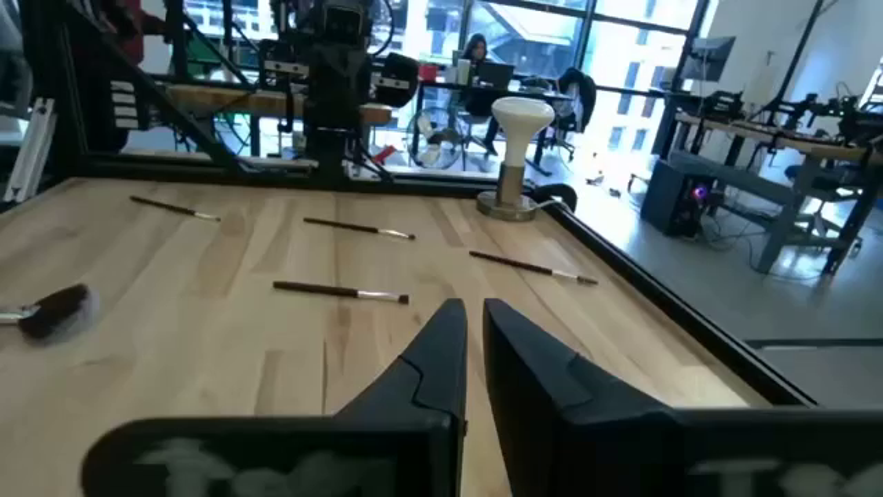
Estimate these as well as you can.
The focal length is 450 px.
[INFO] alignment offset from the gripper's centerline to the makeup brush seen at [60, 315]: 30.6 centimeters left and 11.8 centimeters down
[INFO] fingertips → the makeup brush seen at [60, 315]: 38.9 centimeters
